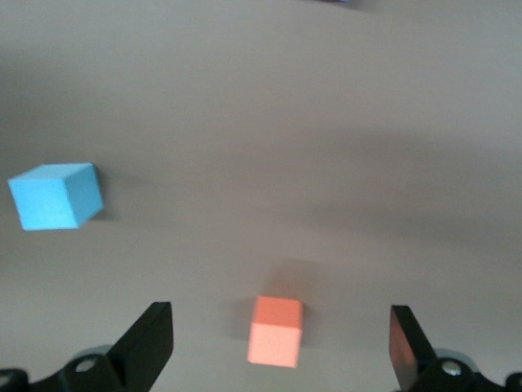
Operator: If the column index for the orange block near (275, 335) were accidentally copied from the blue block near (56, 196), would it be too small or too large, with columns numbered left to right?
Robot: Too small
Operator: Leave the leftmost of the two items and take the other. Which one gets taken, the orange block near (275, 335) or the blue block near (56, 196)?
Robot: The orange block
